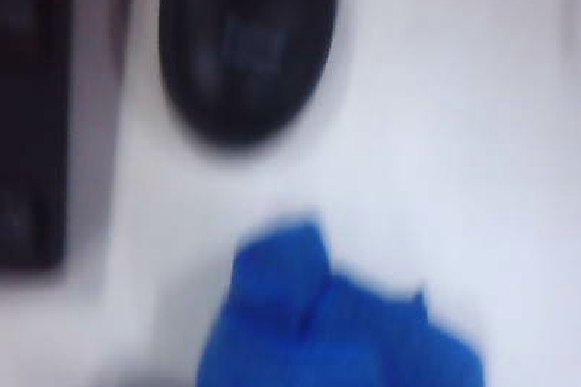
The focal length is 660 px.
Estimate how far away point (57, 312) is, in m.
0.228
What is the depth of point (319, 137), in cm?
27.5
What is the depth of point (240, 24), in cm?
22.8
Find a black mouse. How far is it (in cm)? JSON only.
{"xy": [248, 0], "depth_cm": 23.0}
